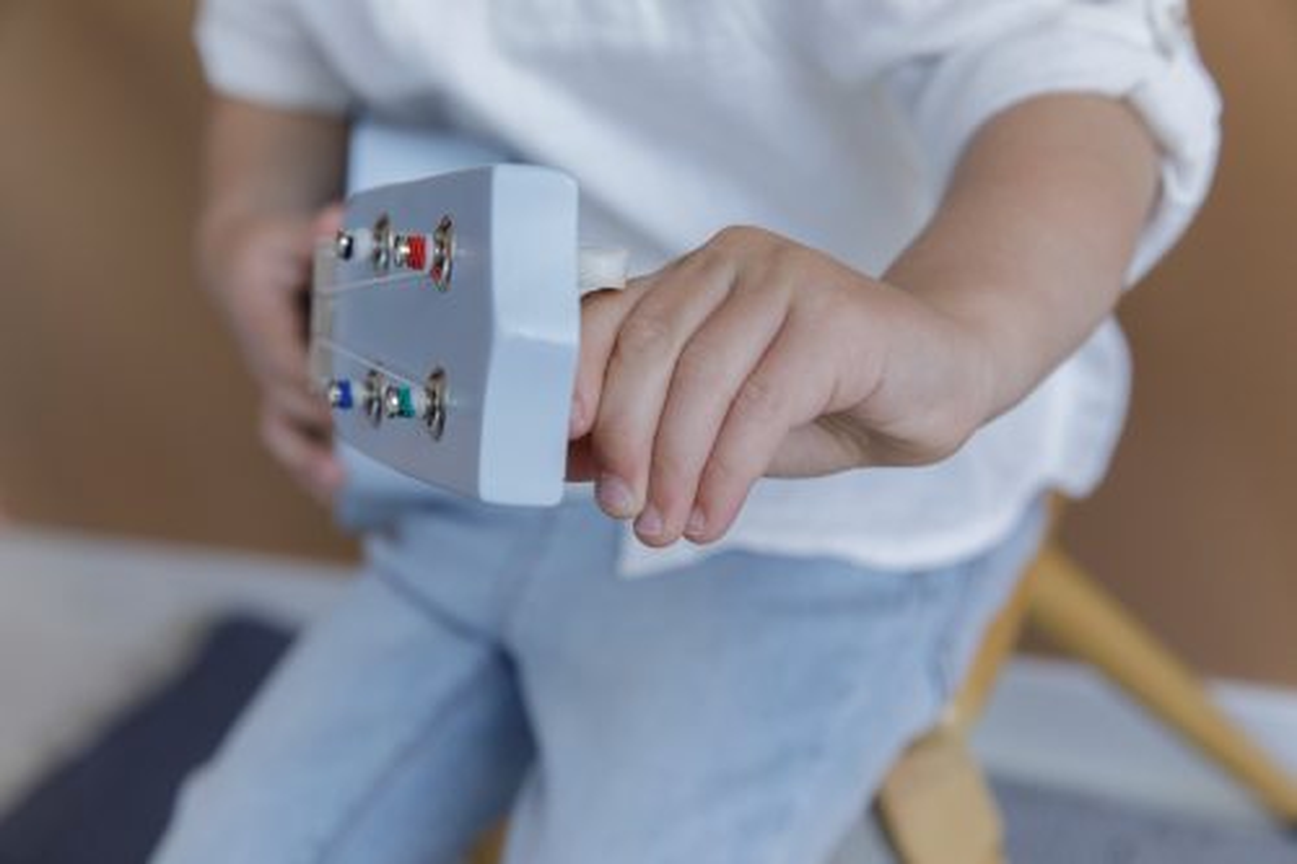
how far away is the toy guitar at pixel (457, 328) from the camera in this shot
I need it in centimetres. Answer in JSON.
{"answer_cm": 48.3}
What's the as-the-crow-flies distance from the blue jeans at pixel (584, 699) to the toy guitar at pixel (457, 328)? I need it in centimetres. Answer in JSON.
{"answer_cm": 25.3}
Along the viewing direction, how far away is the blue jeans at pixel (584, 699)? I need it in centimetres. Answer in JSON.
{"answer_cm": 71.3}
